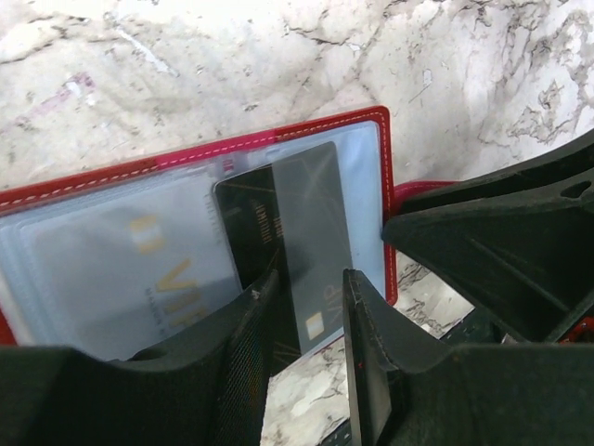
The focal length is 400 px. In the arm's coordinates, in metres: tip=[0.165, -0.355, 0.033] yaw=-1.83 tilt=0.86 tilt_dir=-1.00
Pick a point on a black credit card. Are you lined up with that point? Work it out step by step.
Black credit card: at (297, 217)
Going straight down, the gripper lands at: (290, 267)
Gap right in the image ≈ 0.004 m
Gap up in the image ≈ 0.020 m
Image right, in the arm's axes = (cos(yaw), sin(yaw)) = (cos(-1.83), sin(-1.83)) = (-0.256, -0.967)
Image up, in the arm's axes = (-sin(yaw), cos(yaw)) = (0.967, -0.256)
Move = gap right × image right + gap up × image up = 0.004 × (-0.256, -0.967) + 0.020 × (0.967, -0.256) = (0.018, -0.009) m
Goal = tip + move = (0.165, -0.355) + (0.018, -0.009) = (0.183, -0.364) m
Length of the move = √(0.018² + (-0.009)²) = 0.02012 m
Lined up (within 0.02 m)? 0.02012 ≥ 0.02, so no
